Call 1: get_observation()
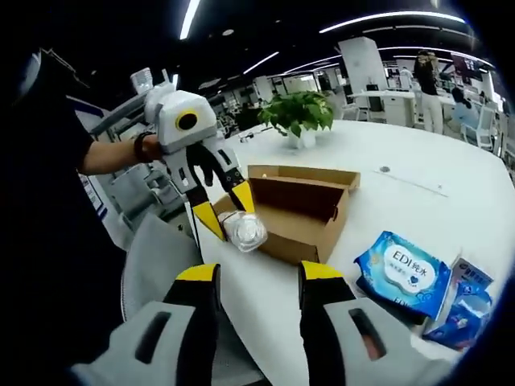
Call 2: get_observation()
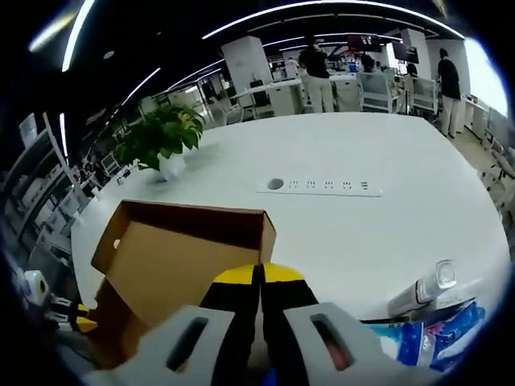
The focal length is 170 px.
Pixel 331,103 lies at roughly seven feet from the camera.
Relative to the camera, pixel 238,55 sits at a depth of thirteen feet.
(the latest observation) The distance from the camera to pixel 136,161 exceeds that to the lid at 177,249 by three feet.
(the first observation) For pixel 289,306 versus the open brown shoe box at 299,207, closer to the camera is pixel 289,306.
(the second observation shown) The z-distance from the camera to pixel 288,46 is thirteen feet.
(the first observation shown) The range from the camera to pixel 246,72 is sixteen feet.
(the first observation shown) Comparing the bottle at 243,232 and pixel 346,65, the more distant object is pixel 346,65.
